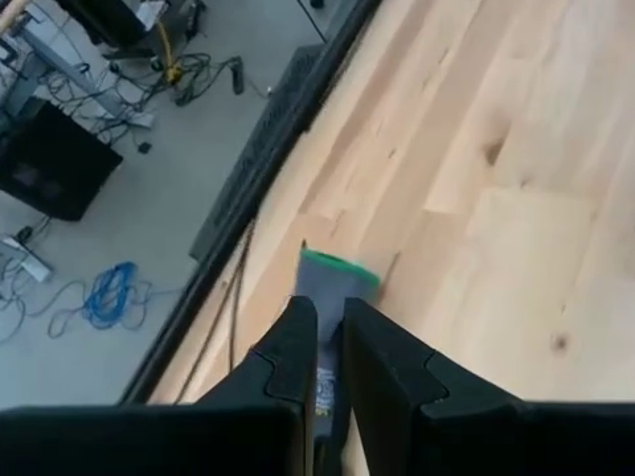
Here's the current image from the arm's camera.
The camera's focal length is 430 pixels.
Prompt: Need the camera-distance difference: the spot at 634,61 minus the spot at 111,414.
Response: By about 343 millimetres.

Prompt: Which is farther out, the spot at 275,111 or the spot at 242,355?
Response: The spot at 275,111 is the more distant one.

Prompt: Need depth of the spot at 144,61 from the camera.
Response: Approximately 2736 millimetres.

